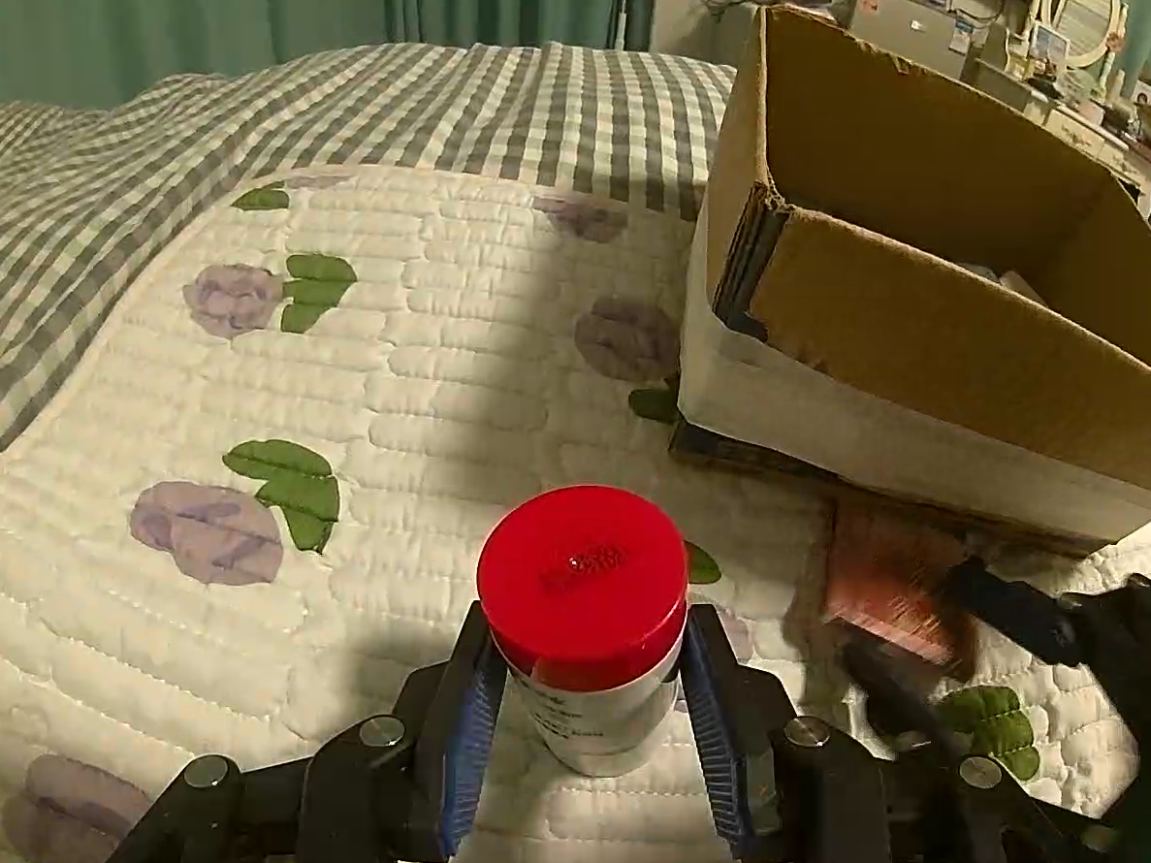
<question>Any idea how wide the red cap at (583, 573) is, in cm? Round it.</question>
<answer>3 cm.</answer>
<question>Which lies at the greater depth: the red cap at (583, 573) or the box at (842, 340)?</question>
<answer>The box.</answer>
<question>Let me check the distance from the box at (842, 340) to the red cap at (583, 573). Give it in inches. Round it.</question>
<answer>4 in.</answer>
